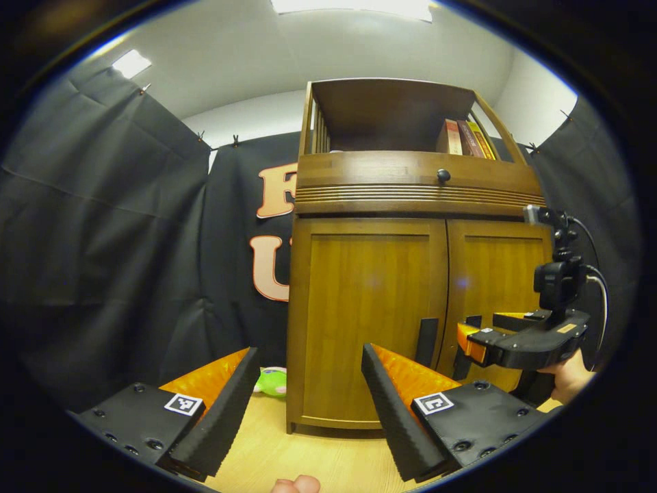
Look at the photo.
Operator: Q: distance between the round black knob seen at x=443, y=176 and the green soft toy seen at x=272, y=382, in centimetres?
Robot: approximately 72.0 cm
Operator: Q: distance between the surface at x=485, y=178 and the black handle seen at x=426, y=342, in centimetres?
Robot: approximately 36.5 cm
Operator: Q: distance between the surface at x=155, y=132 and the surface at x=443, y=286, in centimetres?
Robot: approximately 111.3 cm
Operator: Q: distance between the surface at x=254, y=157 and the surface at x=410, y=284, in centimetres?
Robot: approximately 105.6 cm
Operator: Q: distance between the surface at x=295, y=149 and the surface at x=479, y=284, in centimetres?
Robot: approximately 99.5 cm
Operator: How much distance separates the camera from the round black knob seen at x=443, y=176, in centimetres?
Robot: approximately 34.0 cm
